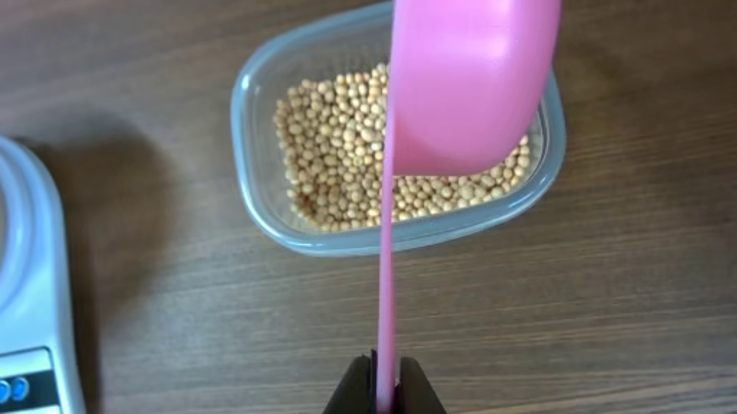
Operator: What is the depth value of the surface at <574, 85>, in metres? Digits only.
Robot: 0.283
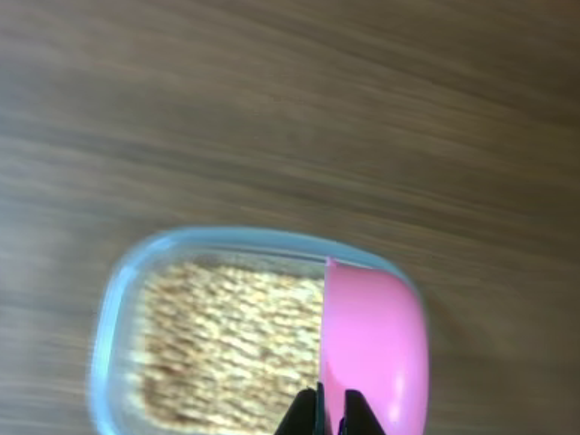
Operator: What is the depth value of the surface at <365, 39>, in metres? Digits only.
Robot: 0.379
